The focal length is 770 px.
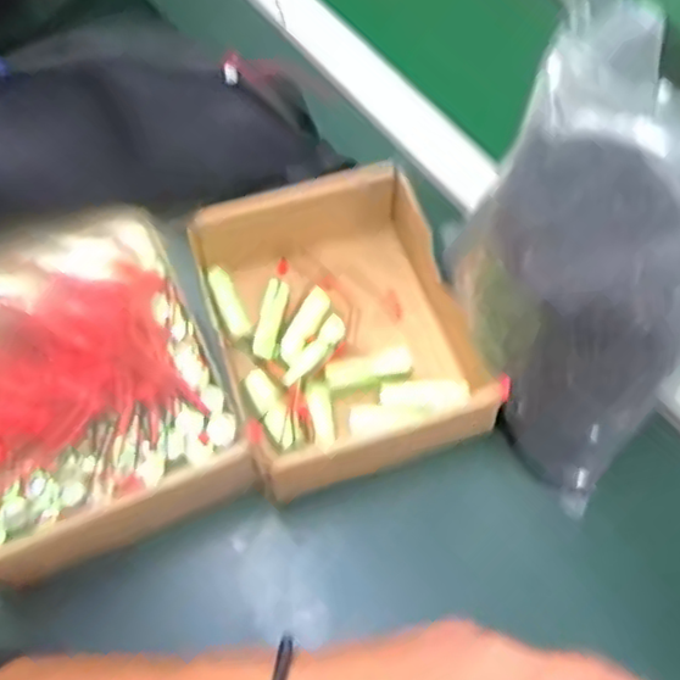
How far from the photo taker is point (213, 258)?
18.55 inches

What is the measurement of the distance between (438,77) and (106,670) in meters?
0.67

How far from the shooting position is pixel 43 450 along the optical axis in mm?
372

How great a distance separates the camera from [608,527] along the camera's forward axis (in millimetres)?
459

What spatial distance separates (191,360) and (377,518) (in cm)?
14.2

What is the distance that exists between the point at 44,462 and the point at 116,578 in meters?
0.08

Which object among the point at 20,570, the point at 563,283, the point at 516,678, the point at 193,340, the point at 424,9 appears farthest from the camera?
the point at 424,9

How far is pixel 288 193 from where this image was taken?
450mm

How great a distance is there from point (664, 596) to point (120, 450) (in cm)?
31.8

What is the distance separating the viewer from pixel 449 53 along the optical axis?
79.3 centimetres

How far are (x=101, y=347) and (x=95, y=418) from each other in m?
0.04

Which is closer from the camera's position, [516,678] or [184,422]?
[516,678]

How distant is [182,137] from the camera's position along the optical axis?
0.48 meters

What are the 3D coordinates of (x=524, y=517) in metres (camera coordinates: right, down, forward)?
(0.112, 0.108, 0.462)

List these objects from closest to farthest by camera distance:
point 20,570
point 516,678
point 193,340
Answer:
point 516,678
point 20,570
point 193,340

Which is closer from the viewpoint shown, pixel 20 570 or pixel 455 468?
pixel 20 570

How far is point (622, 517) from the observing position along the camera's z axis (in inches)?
18.15

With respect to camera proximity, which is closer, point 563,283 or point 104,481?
point 563,283

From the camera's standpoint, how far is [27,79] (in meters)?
0.48

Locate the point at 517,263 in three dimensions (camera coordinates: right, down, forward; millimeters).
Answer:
(83, -36, 356)

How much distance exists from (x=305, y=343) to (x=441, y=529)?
13.8cm

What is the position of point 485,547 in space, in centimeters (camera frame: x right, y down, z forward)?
(8.8, 12.5, 45.8)

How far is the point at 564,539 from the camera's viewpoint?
46.0 cm
